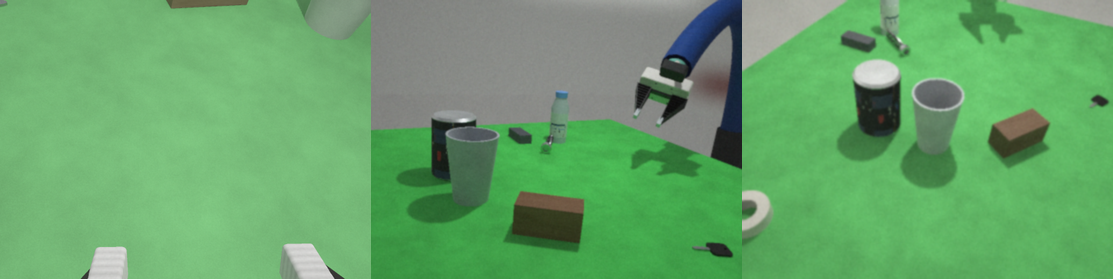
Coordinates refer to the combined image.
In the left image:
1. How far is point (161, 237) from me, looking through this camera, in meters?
0.210 meters
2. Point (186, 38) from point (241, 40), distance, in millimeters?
56 millimeters
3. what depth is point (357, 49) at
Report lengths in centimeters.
38.6 centimeters
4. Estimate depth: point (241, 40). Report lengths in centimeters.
35.1 centimeters
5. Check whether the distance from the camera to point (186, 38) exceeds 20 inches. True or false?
false
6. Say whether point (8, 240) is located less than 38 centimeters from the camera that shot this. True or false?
true
